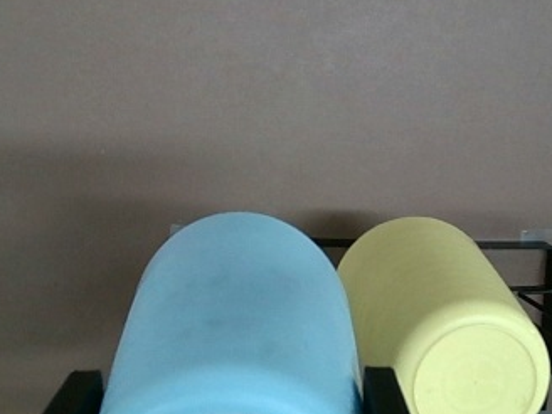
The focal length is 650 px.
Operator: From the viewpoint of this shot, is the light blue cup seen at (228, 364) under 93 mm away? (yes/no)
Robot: No.
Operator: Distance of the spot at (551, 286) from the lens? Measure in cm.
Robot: ~40.5 cm.
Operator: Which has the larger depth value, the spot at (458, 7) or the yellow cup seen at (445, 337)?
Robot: The spot at (458, 7).
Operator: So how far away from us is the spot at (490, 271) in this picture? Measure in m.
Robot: ~0.263 m.
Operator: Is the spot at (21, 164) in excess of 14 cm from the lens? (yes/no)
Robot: Yes.
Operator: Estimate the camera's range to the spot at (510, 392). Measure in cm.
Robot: ~23.8 cm.
